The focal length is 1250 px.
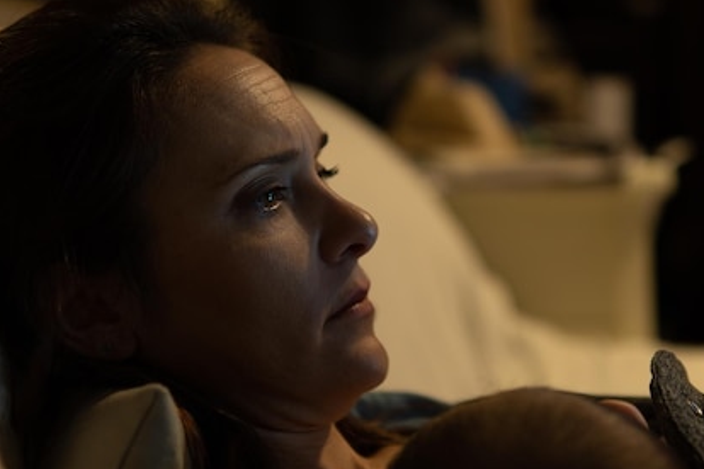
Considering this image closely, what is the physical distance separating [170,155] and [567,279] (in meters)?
1.84

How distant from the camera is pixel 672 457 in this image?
67 centimetres

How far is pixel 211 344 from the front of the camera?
2.93 ft

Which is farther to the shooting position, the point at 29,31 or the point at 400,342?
the point at 400,342

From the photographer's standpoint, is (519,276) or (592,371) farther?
(519,276)

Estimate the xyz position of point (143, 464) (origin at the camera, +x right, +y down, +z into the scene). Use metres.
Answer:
(-0.12, 0.13, 0.74)

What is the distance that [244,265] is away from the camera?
0.88m

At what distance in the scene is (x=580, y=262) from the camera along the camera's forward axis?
262cm

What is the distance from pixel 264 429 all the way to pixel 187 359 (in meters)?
0.07

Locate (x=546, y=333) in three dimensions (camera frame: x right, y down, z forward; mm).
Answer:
(317, 162, 2029)

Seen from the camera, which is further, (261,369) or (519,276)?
(519,276)

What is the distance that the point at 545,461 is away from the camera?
65 cm

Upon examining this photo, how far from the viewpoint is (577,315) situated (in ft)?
8.59

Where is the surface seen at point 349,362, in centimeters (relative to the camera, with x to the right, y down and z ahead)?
(0, 9, 89)

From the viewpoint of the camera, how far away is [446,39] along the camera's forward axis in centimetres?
357

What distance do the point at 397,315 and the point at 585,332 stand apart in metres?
1.21

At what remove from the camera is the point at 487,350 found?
5.88 ft

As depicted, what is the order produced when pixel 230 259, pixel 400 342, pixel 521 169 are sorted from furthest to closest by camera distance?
1. pixel 521 169
2. pixel 400 342
3. pixel 230 259

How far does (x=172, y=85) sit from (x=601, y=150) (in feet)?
6.78

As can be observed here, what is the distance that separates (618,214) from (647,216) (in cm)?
15

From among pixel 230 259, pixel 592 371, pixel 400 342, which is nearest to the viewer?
pixel 230 259

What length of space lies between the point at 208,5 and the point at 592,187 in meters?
1.71

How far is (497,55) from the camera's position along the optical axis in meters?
3.78
